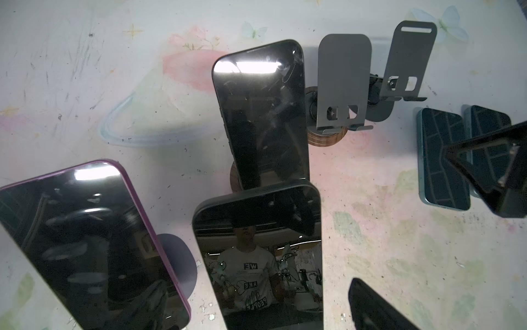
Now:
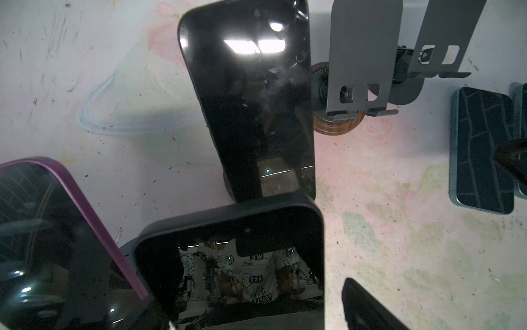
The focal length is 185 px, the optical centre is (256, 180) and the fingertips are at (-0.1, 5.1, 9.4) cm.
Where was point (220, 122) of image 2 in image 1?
[237, 134]
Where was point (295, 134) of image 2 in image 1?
[286, 148]
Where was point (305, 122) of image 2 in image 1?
[295, 137]
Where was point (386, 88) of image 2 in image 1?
[363, 108]
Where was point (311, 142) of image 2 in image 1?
[306, 151]
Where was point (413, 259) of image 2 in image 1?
[393, 250]
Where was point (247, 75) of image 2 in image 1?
[259, 100]
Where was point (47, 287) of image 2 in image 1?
[92, 267]
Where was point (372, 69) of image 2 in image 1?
[350, 92]
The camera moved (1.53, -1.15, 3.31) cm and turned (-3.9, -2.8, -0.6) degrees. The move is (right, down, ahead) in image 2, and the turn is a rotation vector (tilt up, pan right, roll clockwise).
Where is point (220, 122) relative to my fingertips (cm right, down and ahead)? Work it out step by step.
Match in image 1: (237, 134)
Lens distortion: small
Corrected for the turn = (237, 134) rotated by (3.9, 2.8, 0.6) degrees = (246, 120)
Shift in x = 246 - 220 = 26 px
Pixels from centre = 246 - 256 = -10 px
Depth = (focal length * move right - pixels from centre * move ahead) / shift = (185 * 1.53 - (-10) * 3.31) / 26 = (283.05 - (-33.1)) / 26 = 316.15 / 26 = 12.2 cm
Right of the camera ≈ -2.4 cm
Down from the camera ≈ -3.5 cm
Offset = (right, down, depth) - fingertips = (-2.4, -3.5, 12.2) - (-0.1, 5.1, 9.4) = (-2.3, -8.6, 2.8) cm
Between the fingers? no
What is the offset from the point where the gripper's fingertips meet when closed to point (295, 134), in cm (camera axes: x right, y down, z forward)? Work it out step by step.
Match in image 1: (286, 148)
Lens distortion: small, but non-square pixels can throw off triangulation
Estimated depth ≈ 13.2 cm
Right of the camera ≈ 2.8 cm
Down from the camera ≈ -3.0 cm
Offset = (right, down, depth) - fingertips = (2.8, -3.0, 13.2) - (-0.1, 5.1, 9.4) = (2.9, -8.1, 3.8) cm
Between the fingers? no
